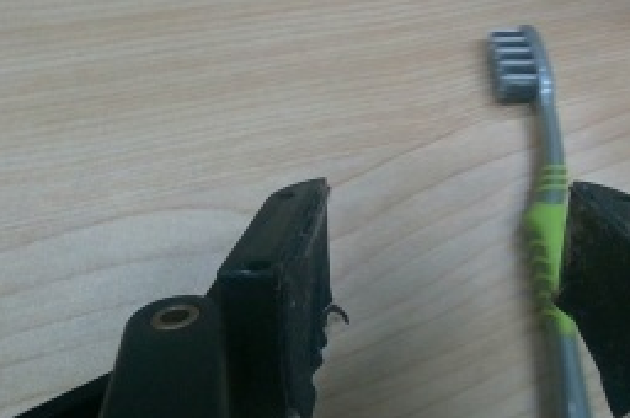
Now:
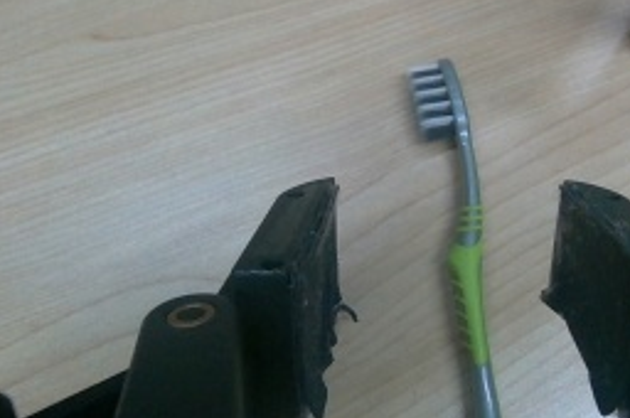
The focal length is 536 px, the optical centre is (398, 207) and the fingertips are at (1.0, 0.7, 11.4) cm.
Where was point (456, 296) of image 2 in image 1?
[537, 258]
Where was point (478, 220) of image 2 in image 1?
[562, 180]
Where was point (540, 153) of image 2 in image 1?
[622, 132]
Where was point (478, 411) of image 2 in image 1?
[559, 399]
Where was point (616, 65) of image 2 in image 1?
out of view
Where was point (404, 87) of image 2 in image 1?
[481, 51]
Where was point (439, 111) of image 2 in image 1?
[521, 69]
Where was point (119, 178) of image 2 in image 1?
[157, 96]
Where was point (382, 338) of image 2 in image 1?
[442, 301]
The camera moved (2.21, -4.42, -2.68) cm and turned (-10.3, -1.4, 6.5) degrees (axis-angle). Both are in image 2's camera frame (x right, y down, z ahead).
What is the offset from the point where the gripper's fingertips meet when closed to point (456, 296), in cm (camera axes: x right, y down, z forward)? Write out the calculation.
Match in image 1: (537, 258)
Lens distortion: small
With the camera's turn undone = (537, 258) rotated by (10.3, 1.4, -6.5) degrees = (551, 145)
Disparity in y = 145 - 296 = -151 px
Pixels from centre = 145 - 207 = -62 px
Depth = (focal length * move down - pixels from centre * move ahead) / disparity = (536 * (-4.42) - (-62) * (-2.68)) / (-151) = (-2369.12 - 166.16) / (-151) = -2535.28 / (-151) = 16.8 cm
Right of the camera = (x - centre x) * depth / focal length = (456 - 398) * 16.8 / 536 = 1.8 cm
Down from the camera = (y - centre y) * depth / focal length = (296 - 207) * 16.8 / 536 = 2.8 cm
From the fingertips = (right, down, depth) - fingertips = (1.8, 2.8, 16.8) - (1.0, 0.7, 11.4) = (0.8, 2.1, 5.4) cm
Between the fingers? no
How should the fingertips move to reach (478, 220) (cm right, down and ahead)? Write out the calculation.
Match in image 1: (562, 180)
Lens distortion: small
With the camera's turn undone = (562, 180) rotated by (10.3, 1.4, -6.5) degrees = (572, 61)
Disparity in y = 61 - 220 = -159 px
Pixels from centre = 61 - 207 = -146 px
Depth = (focal length * move down - pixels from centre * move ahead) / disparity = (536 * (-4.42) - (-146) * (-2.68)) / (-159) = (-2369.12 - 391.28) / (-159) = -2760.4 / (-159) = 17.4 cm
Right of the camera = (x - centre x) * depth / focal length = (478 - 398) * 17.4 / 536 = 2.6 cm
Down from the camera = (y - centre y) * depth / focal length = (220 - 207) * 17.4 / 536 = 0.4 cm
From the fingertips = (right, down, depth) - fingertips = (2.6, 0.4, 17.4) - (1.0, 0.7, 11.4) = (1.6, -0.3, 6.0) cm
Between the fingers? no
